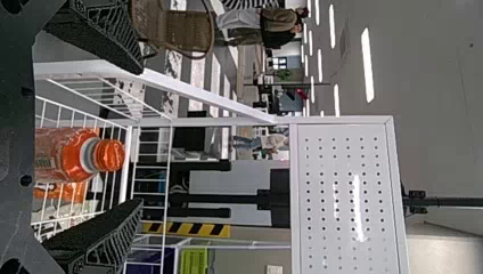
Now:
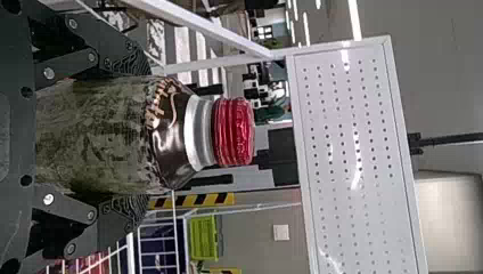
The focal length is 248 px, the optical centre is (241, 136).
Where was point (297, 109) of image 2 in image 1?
[296, 177]
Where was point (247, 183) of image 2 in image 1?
[245, 220]
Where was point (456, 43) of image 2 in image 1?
[466, 100]
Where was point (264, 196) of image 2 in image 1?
[261, 234]
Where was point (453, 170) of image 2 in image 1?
[461, 229]
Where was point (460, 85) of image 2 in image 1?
[470, 141]
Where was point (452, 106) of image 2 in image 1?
[461, 162]
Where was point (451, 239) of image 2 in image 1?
out of view
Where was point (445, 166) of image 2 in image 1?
[453, 222]
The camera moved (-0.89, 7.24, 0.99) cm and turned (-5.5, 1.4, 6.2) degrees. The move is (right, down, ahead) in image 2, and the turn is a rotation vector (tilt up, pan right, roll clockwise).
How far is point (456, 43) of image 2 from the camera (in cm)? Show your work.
Match in image 1: (466, 100)
Lens distortion: small
Without the rotation = (466, 100) rotated by (5.5, -1.4, -6.2) degrees = (454, 52)
Parallax in y = 52 - 43 = 9 px, too small to triangulate
Estimated depth ~ 197.6 cm
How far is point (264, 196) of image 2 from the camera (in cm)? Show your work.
Match in image 1: (261, 234)
Lens distortion: small
Without the rotation = (261, 234) rotated by (5.5, -1.4, -6.2) degrees = (263, 205)
Parallax in y = 205 - 196 = 9 px, too small to triangulate
Estimated depth ~ 207.7 cm
